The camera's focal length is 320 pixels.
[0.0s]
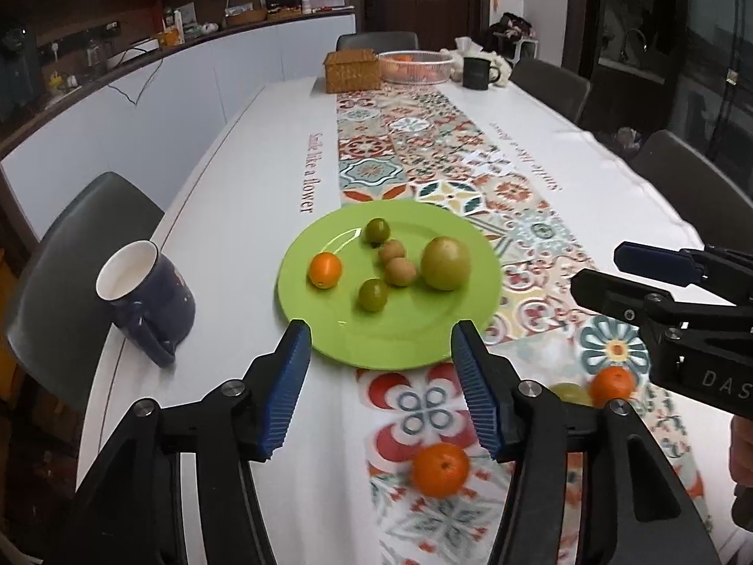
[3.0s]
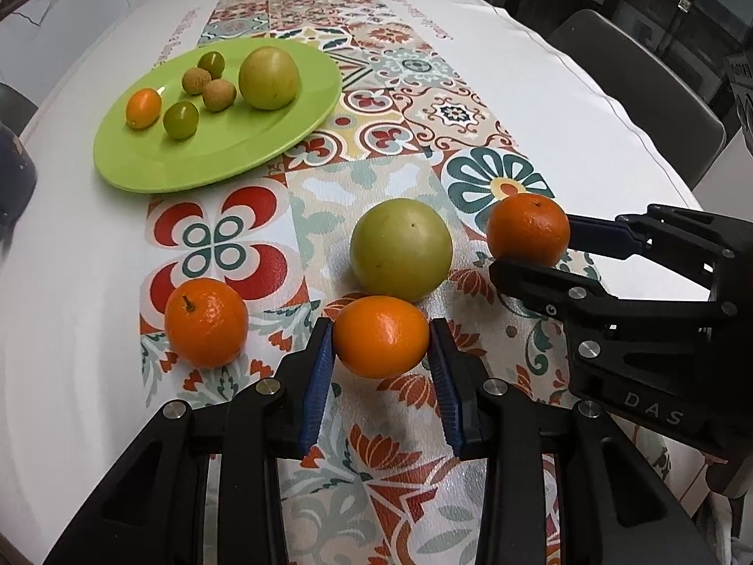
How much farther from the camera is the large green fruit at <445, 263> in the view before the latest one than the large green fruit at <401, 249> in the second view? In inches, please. 5.8
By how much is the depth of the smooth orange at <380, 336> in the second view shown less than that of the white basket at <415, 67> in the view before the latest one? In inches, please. 29.4
